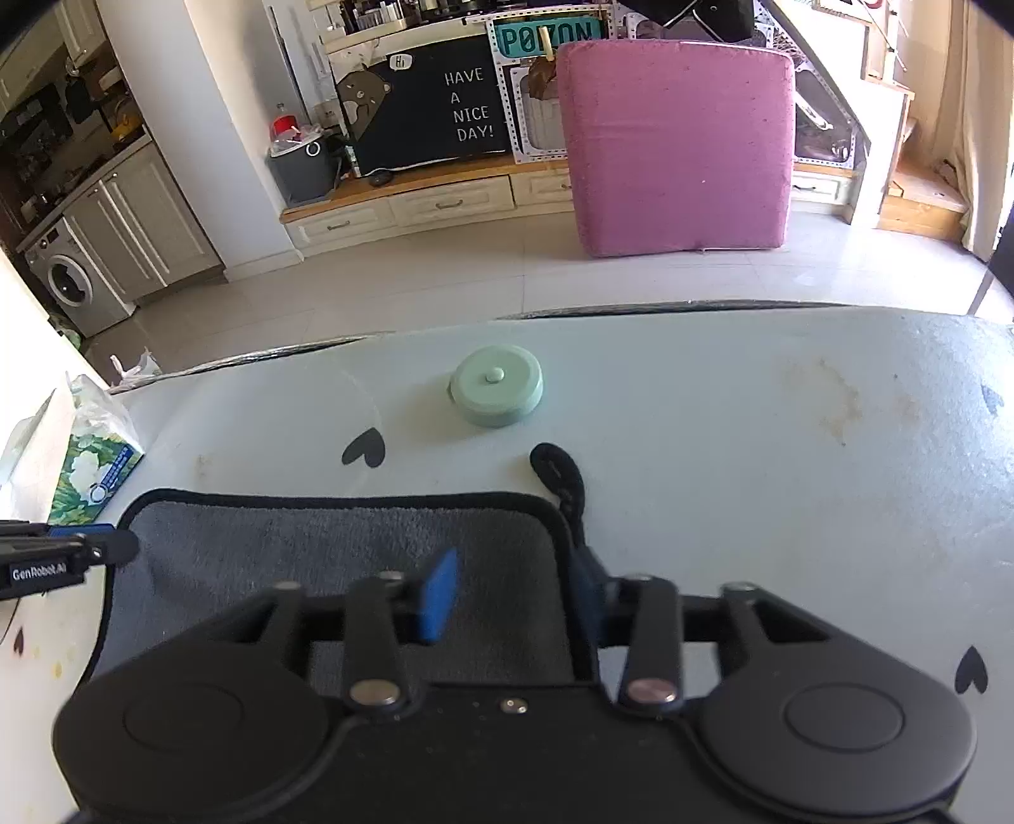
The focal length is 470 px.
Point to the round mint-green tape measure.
(498, 387)
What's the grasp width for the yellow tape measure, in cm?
not visible
